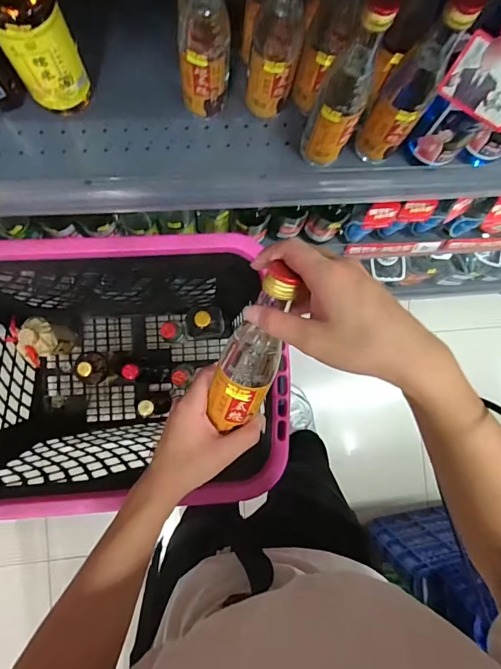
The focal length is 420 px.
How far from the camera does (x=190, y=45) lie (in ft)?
1.39

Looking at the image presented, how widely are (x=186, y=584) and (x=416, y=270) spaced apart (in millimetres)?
906

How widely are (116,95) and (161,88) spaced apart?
5.6 centimetres

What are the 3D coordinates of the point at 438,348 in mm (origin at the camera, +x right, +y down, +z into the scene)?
(136, 11, 306)

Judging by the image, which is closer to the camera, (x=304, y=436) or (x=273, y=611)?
(x=273, y=611)

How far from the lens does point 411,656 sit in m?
0.25

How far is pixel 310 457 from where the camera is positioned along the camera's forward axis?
1.11 m

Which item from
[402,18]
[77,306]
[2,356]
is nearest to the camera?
[402,18]

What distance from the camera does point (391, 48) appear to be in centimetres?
45.4

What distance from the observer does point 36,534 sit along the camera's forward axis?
1.21 m

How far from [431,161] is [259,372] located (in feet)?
1.18

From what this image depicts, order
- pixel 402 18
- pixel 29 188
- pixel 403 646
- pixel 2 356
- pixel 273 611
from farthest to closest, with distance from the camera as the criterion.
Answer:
pixel 2 356, pixel 29 188, pixel 402 18, pixel 273 611, pixel 403 646

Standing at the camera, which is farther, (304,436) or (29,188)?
(304,436)

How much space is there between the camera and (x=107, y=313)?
100.1cm

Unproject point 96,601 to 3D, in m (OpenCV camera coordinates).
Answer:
(-0.127, 0.222, 0.346)

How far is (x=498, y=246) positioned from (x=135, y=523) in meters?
0.89

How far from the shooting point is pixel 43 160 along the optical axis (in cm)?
51.0

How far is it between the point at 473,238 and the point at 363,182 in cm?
41.7

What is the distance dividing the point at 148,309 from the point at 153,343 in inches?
3.23

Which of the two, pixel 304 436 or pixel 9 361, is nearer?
pixel 9 361

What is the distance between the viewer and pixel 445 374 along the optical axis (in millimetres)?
301

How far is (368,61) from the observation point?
396mm

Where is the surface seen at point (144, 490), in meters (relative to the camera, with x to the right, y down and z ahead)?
(-0.099, 0.146, 0.393)
